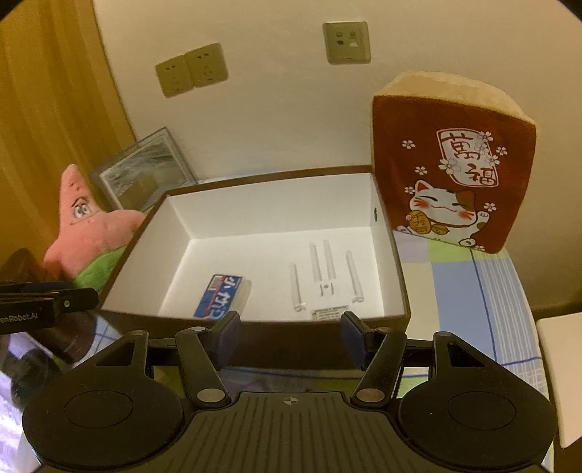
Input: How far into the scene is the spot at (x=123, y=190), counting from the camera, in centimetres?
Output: about 53.0 cm
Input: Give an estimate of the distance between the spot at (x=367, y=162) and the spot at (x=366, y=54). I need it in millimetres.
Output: about 250 mm
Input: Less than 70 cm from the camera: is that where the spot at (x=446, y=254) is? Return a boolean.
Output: true
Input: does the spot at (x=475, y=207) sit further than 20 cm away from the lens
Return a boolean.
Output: true
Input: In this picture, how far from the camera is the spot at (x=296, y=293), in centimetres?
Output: about 37.9 cm
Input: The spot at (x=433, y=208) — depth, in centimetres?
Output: about 36.3 cm
